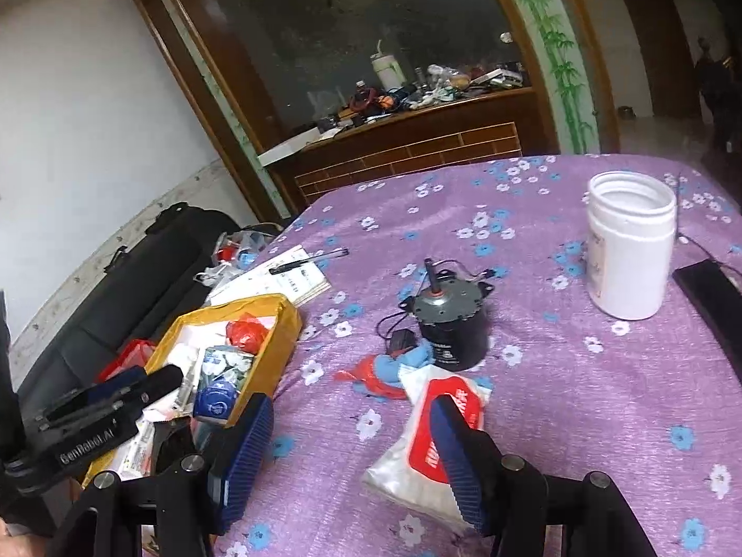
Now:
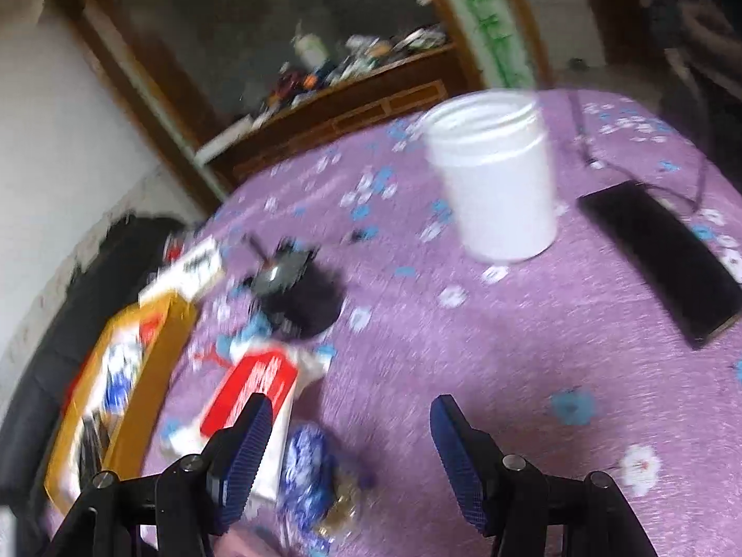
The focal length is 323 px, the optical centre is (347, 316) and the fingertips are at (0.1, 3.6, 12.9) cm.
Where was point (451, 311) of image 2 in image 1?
[599, 357]
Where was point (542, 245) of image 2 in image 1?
[655, 309]
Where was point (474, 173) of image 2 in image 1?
[630, 247]
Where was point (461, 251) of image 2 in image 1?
[591, 304]
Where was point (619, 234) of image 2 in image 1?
[704, 306]
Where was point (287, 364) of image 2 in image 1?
[473, 396]
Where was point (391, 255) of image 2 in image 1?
[529, 297]
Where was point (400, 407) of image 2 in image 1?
[563, 436]
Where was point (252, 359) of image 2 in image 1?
[441, 387]
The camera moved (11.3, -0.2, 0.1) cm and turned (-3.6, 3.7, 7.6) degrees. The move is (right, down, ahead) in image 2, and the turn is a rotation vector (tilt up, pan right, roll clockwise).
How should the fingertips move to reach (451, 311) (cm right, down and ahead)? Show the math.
Match in image 1: (599, 357)
Lens distortion: too large to triangulate
Estimated depth ≈ 20.9 cm
Right of the camera ≈ 7.0 cm
Down from the camera ≈ -0.3 cm
From the fingertips = (right, down, depth) − fingertips = (7.0, -0.3, 20.9) − (0.1, 3.6, 12.9) = (6.9, -3.9, 8.0) cm
Would the fingertips close on that exact spot? no
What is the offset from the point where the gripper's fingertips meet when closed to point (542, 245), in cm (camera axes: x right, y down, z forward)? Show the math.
Match in image 1: (655, 309)
Lens distortion: too large to triangulate
Estimated depth ≈ 19.6 cm
Right of the camera ≈ 13.9 cm
Down from the camera ≈ -5.1 cm
From the fingertips = (right, down, depth) − fingertips = (13.9, -5.1, 19.6) − (0.1, 3.6, 12.9) = (13.8, -8.7, 6.7) cm
Would the fingertips close on that exact spot? no
